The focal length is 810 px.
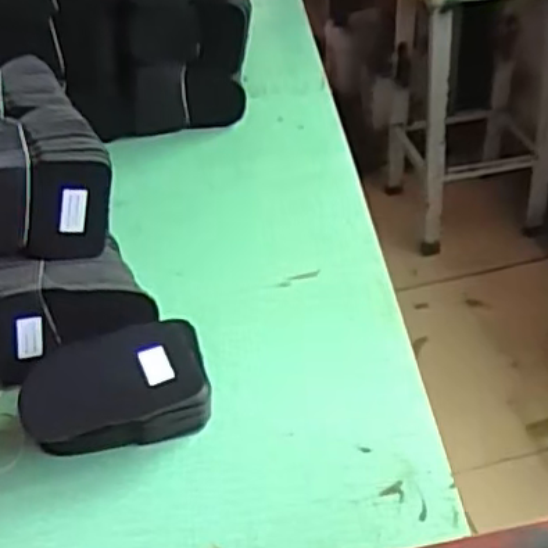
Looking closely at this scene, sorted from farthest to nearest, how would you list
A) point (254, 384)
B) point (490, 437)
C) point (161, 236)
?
point (490, 437), point (161, 236), point (254, 384)

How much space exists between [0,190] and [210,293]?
243mm

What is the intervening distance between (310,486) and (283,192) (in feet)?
1.329

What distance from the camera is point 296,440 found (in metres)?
0.689

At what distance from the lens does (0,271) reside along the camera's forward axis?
0.710 meters

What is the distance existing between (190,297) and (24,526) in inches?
11.24

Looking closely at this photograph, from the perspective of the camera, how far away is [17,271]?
71.0 cm

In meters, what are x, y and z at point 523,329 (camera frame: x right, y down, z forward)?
(0.529, 0.116, 1.760)

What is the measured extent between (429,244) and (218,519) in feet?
4.779

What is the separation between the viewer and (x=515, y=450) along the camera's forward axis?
5.201 feet

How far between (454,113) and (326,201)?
1211 mm

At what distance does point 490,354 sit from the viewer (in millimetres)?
1719

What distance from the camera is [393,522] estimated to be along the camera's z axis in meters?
0.628

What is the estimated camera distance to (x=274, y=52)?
4.174ft

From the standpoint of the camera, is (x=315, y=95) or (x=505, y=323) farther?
(x=505, y=323)

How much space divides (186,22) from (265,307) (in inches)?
14.60

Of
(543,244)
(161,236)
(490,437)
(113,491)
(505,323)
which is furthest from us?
(543,244)

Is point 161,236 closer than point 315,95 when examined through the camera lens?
Yes

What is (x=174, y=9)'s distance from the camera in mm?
939

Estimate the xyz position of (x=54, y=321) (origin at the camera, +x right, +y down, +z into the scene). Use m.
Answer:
(-0.192, 0.041, 0.709)

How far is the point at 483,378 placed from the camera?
167.9 centimetres

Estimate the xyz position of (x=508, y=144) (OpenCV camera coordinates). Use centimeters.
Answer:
(55.7, -30.7, 194.0)

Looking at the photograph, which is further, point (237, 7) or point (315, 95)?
point (315, 95)
